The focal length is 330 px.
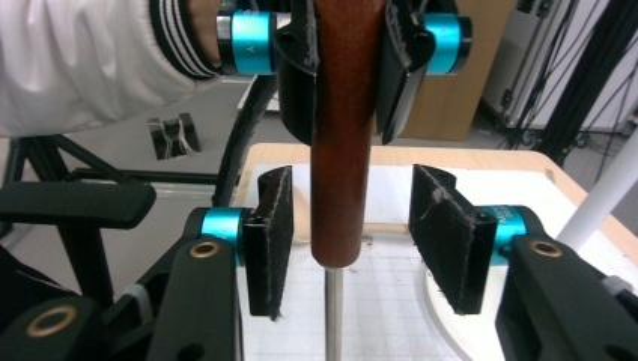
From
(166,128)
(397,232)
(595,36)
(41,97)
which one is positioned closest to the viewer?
(41,97)

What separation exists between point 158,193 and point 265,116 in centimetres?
91.1

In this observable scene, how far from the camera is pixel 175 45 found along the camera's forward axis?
9.77 inches

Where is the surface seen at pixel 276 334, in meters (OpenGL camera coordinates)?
(-0.042, -0.149, -0.313)

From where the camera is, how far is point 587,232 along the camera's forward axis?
276 mm

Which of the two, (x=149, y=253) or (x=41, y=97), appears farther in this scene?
(x=149, y=253)

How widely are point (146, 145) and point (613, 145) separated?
284.7 cm

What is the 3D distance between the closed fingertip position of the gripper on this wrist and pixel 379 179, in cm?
43.0

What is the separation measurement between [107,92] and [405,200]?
39.2cm

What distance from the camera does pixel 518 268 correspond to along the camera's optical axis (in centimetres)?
6.4

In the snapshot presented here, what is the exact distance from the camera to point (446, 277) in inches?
3.34

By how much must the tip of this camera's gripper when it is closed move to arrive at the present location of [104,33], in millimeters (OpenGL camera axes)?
(-173, 118, -136)

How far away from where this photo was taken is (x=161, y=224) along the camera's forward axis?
4.273 ft

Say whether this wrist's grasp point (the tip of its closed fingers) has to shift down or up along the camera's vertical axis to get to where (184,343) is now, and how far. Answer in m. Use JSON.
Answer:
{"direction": "down", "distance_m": 0.017}

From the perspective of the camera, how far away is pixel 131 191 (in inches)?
19.67

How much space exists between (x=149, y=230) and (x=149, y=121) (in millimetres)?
555

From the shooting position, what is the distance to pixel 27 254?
1.185m

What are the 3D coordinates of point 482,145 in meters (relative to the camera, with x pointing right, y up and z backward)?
(0.969, 0.206, -1.942)

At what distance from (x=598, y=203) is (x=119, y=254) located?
134.2 cm

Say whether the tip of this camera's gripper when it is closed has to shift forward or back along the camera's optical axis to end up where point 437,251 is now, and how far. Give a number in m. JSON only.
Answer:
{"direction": "back", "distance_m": 0.023}

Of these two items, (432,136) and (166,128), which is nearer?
(166,128)

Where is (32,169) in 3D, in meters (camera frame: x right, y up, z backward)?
(-1.177, 0.043, -1.330)

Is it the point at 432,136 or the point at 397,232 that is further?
the point at 432,136

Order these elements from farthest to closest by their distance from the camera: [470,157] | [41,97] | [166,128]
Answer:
[166,128], [470,157], [41,97]

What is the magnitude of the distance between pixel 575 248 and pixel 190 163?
1.618 m

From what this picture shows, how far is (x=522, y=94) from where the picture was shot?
6.084 ft

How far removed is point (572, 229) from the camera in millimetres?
282
